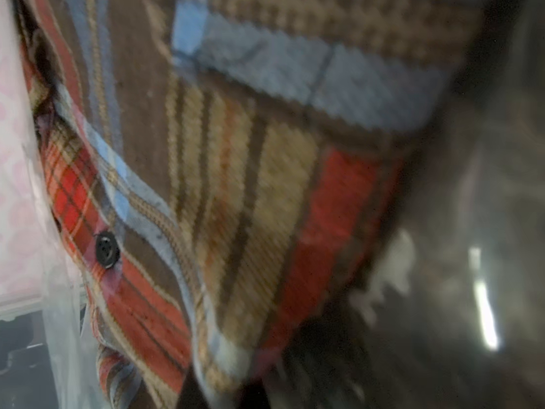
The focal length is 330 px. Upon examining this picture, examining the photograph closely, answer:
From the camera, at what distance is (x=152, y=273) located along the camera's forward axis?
110 mm

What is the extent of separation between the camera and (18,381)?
295mm

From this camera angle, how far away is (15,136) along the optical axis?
0.444 metres

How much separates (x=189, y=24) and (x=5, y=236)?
26.80 inches

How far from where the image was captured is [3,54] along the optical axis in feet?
1.234

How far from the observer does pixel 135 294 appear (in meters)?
0.124

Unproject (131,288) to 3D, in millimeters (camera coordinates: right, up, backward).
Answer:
(-56, -31, -125)

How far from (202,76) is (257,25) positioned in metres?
0.013

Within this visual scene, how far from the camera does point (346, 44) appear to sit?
4.6cm

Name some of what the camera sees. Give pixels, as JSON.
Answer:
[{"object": "plaid shirt", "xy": [235, 112]}]

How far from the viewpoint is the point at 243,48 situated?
5.0 cm

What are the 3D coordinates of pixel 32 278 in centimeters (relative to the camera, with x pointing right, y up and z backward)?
(-49.2, -14.2, -61.9)

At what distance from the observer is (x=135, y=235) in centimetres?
11.1
